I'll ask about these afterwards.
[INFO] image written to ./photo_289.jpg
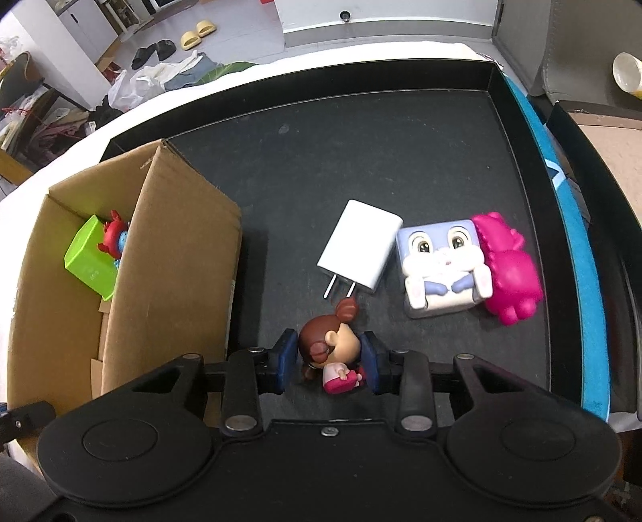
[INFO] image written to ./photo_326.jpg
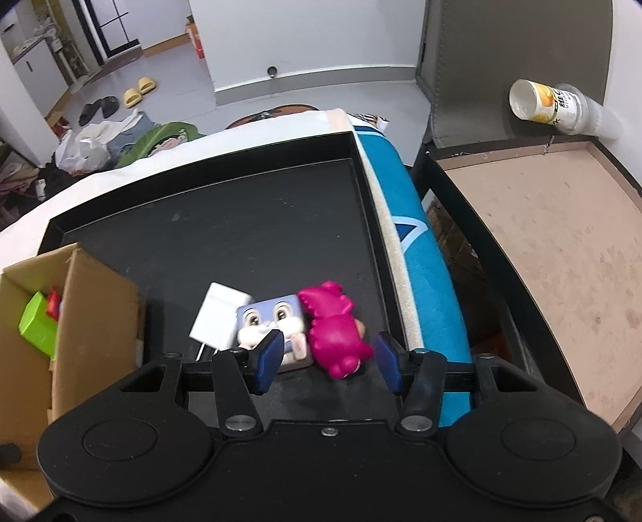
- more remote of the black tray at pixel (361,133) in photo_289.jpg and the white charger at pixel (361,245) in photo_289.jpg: black tray
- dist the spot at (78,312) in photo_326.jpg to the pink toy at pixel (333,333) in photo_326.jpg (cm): 17.5
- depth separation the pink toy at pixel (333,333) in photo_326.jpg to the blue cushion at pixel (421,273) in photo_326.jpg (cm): 5.0
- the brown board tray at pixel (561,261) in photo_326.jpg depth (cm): 25.7
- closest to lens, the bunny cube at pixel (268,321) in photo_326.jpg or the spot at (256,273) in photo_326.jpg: bunny cube at pixel (268,321) in photo_326.jpg
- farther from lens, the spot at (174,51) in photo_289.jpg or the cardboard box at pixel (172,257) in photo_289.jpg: spot at (174,51) in photo_289.jpg
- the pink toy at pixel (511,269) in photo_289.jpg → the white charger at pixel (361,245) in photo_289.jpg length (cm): 8.8
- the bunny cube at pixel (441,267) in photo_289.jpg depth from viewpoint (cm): 14.2
